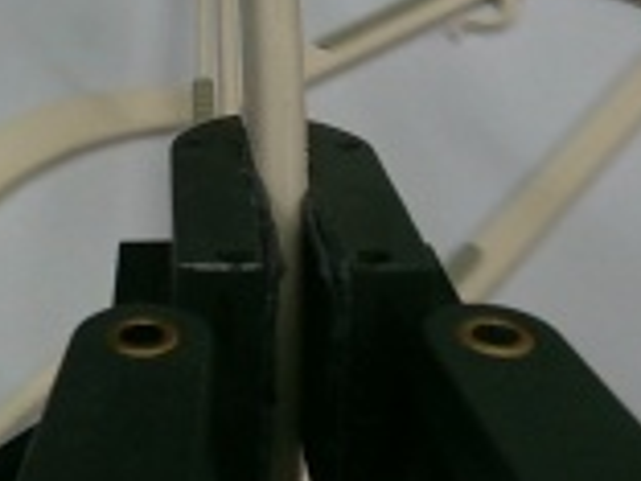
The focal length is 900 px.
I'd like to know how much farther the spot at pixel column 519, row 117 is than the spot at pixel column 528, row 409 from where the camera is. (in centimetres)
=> 20.3 cm.
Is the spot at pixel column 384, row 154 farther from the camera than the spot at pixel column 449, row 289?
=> Yes.
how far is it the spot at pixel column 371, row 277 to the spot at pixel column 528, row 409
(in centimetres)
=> 1.8 cm.
